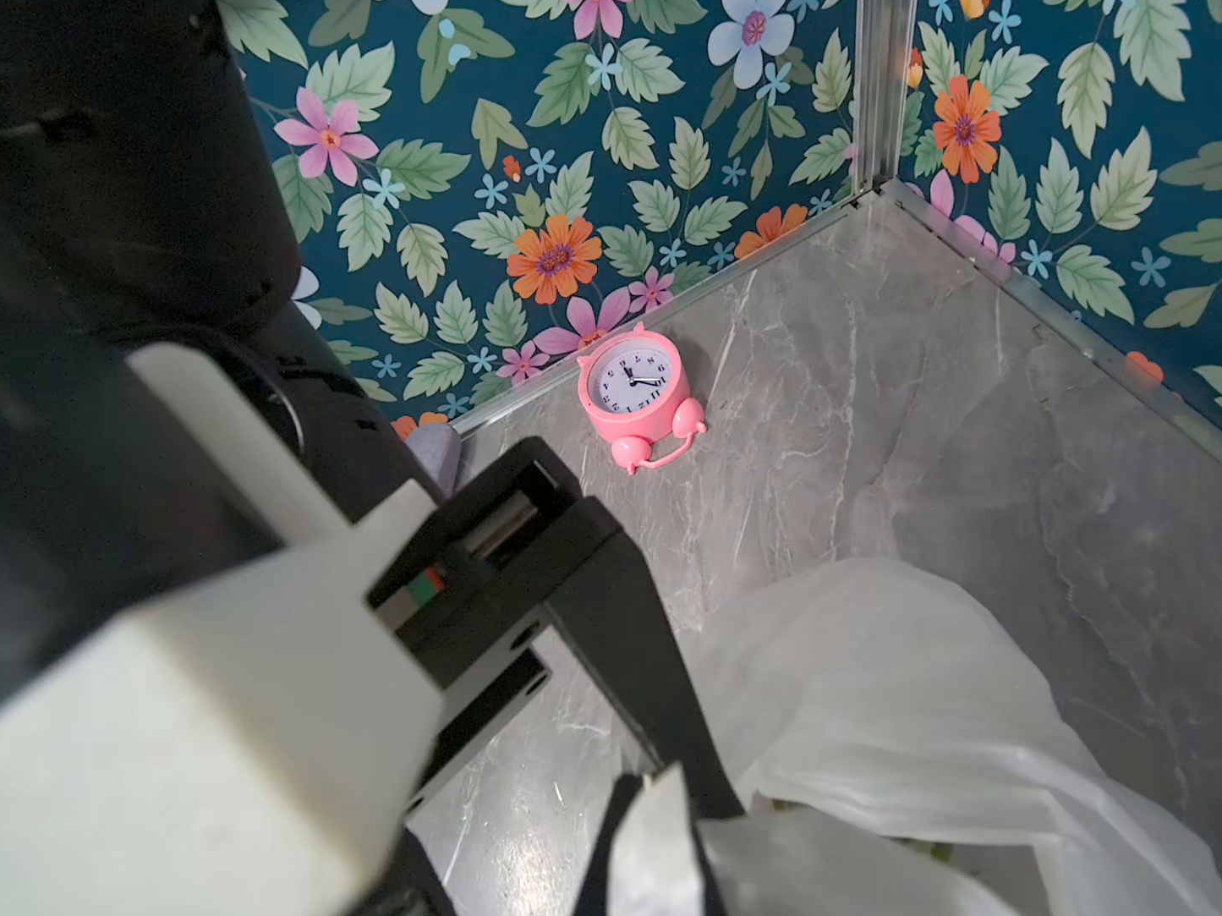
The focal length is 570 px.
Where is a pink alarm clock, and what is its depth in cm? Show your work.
Pixel: (636, 398)
Endpoints: (593, 423), (685, 377)
Size in pixels = √((685 - 593)² + (423 - 377)²) = 103 px
Real size ≈ 9.5 cm
Depth = focal length × real size / size in pixels = 570 × 9.5 / 103 = 52.6 cm
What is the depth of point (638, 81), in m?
0.51
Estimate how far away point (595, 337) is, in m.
0.70
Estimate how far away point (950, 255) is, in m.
0.57
